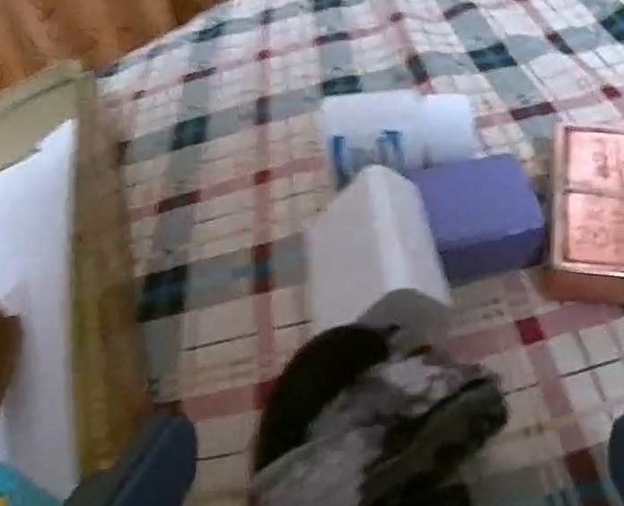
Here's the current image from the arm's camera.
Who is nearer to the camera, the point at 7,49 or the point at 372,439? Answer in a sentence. The nearer to the camera, of the point at 7,49 and the point at 372,439, is the point at 372,439.
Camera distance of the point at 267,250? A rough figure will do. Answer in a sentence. Seen from the camera, the point at 267,250 lies at a depth of 21 centimeters.
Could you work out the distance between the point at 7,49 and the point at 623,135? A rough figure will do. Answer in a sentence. Taking depth into account, the point at 7,49 and the point at 623,135 are 70 centimeters apart.
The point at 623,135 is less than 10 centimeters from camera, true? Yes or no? no
